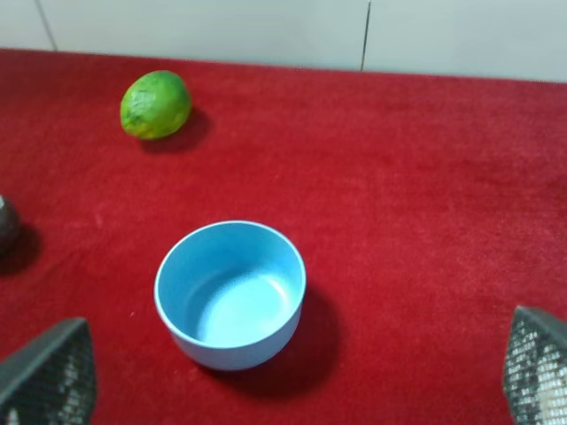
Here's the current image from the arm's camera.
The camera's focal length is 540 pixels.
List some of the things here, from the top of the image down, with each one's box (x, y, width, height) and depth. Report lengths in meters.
- green lime: [120, 70, 71, 70]; 0.568 m
- dark round fruit: [0, 195, 19, 61]; 0.485 m
- light blue bowl: [154, 220, 152, 150]; 0.462 m

